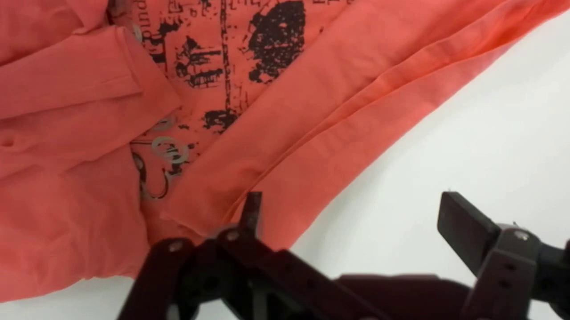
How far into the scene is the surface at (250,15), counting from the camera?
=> Approx. 20.0 centimetres
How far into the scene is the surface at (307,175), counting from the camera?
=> Approx. 24.1 centimetres
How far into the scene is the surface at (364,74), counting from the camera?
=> Approx. 21.1 centimetres
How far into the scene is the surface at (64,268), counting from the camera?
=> Approx. 27.0 centimetres
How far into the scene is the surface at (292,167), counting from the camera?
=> Approx. 23.8 centimetres
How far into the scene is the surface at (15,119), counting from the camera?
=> Approx. 20.3 centimetres
